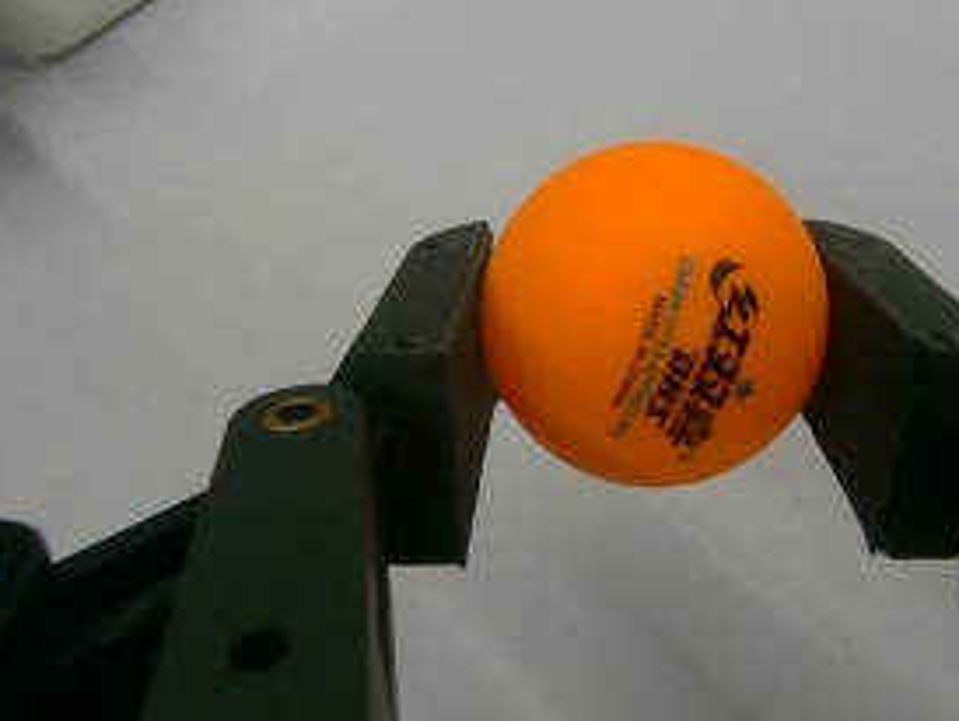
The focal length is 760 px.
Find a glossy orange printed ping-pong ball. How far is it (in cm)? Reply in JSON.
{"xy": [656, 299], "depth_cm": 8.2}
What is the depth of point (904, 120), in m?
0.213
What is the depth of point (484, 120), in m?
0.249
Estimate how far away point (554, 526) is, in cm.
16.3
